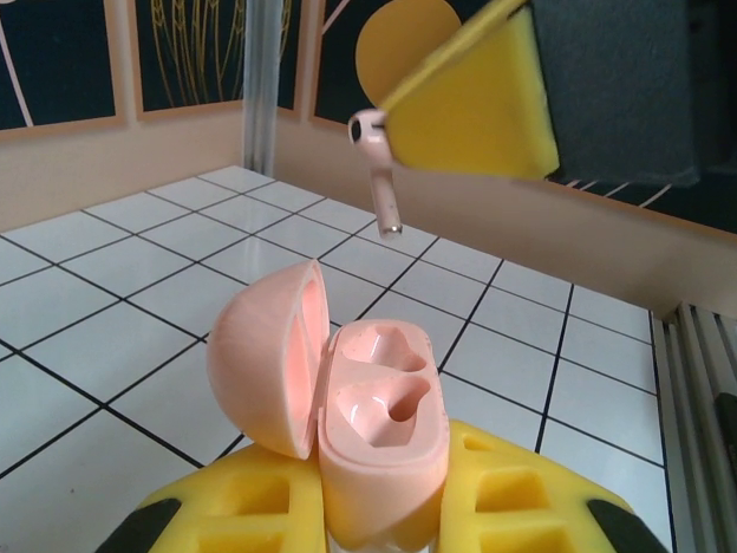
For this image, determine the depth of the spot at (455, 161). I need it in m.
Around 0.108 metres.
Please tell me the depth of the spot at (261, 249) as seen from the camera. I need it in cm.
About 58.7 centimetres from the camera.
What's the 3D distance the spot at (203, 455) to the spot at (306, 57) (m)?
Roughly 0.659 metres.
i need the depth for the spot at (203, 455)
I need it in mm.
Depth: 322 millimetres.
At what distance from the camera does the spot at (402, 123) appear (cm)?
That's 11.0 centimetres.
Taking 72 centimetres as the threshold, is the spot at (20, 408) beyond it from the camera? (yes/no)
no
